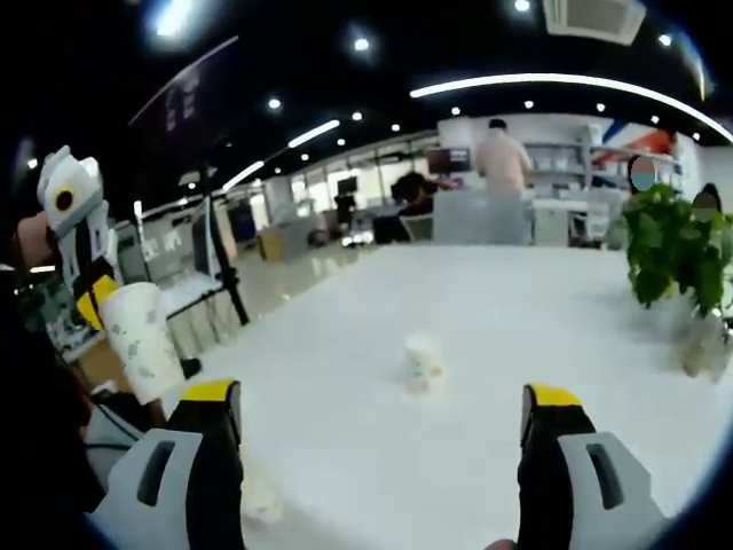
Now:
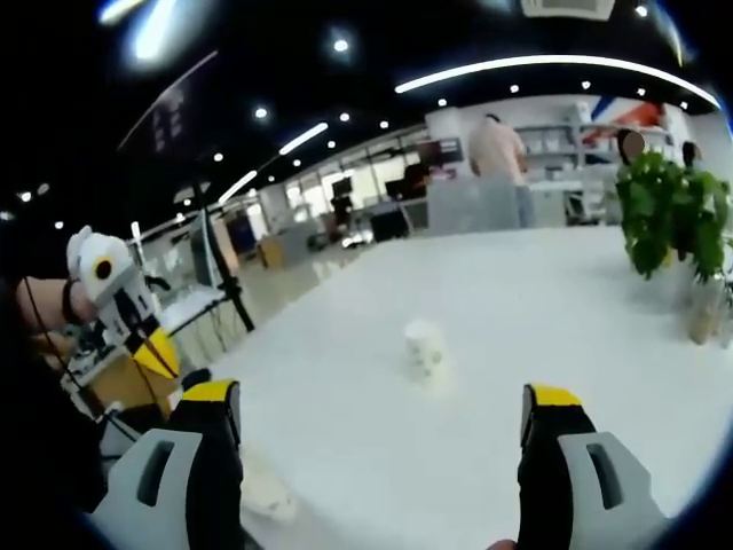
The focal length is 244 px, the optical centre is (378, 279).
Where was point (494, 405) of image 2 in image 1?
[489, 421]
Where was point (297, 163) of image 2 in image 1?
[304, 157]
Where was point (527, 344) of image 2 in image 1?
[525, 363]
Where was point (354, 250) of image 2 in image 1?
[353, 250]
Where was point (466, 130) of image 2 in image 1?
[477, 140]
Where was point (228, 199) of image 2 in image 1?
[232, 187]
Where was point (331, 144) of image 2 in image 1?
[341, 142]
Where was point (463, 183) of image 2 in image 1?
[469, 194]
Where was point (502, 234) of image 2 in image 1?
[505, 249]
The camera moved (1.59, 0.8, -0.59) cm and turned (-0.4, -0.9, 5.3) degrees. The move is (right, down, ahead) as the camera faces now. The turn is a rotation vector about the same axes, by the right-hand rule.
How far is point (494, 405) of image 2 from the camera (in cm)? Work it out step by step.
Match in image 1: (489, 421)
Lens distortion: too large to triangulate
Depth ≈ 26.3 cm
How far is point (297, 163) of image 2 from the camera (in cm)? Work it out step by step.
Match in image 1: (304, 157)
Lens distortion: too large to triangulate
Depth ≈ 543.8 cm
